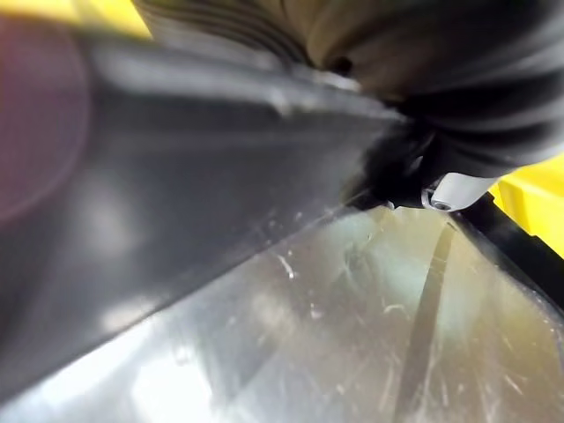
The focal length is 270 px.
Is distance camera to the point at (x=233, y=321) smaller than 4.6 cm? Nope
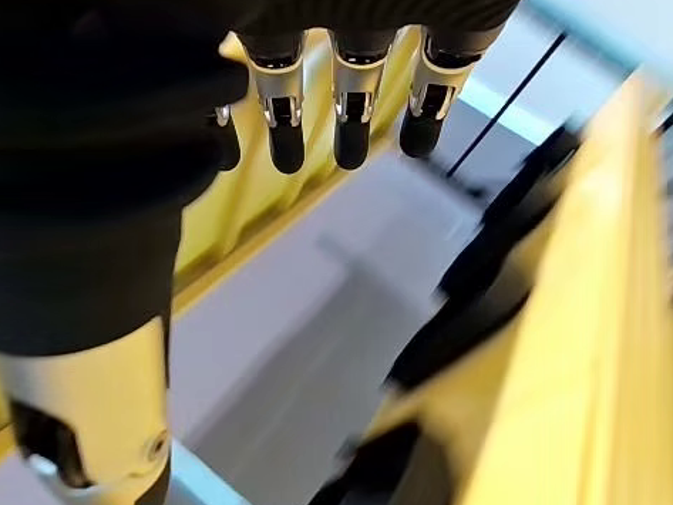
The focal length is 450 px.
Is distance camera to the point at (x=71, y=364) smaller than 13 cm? Yep
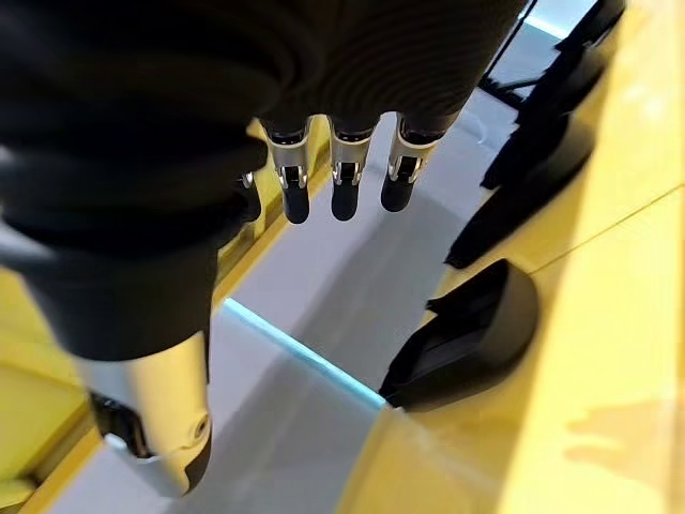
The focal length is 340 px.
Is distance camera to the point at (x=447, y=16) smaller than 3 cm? Nope
